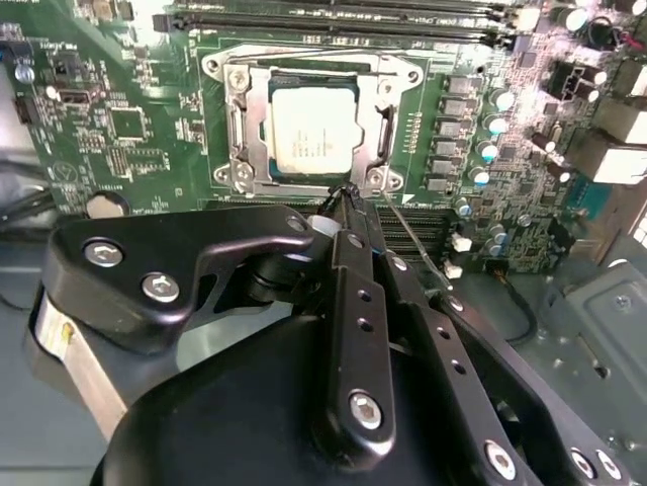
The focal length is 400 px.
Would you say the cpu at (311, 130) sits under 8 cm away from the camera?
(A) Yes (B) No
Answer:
B
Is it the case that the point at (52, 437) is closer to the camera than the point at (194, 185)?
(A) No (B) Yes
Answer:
B
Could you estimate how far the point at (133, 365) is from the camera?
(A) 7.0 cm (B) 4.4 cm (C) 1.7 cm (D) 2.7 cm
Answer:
A
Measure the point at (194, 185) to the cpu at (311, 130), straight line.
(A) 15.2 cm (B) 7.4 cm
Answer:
B
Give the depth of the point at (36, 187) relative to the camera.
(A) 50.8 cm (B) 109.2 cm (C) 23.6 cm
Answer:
C
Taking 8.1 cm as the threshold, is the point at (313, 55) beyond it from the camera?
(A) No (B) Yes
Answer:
B
